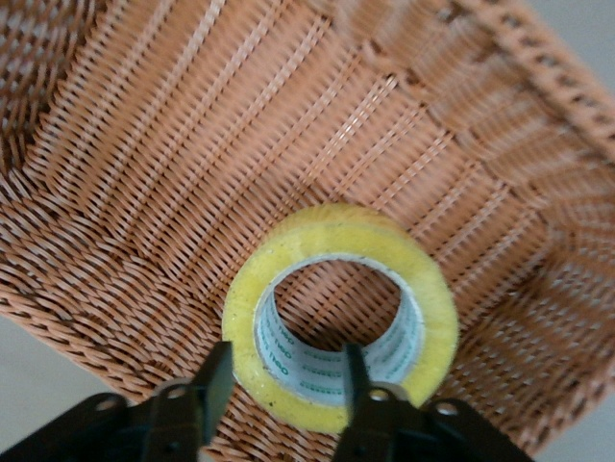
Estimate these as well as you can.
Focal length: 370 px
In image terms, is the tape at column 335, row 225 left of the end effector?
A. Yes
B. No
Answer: B
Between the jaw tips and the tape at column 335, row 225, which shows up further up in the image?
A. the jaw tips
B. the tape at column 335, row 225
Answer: B
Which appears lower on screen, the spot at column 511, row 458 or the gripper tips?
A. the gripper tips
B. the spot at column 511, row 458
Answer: B
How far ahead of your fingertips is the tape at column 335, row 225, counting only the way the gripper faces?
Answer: 8 millimetres
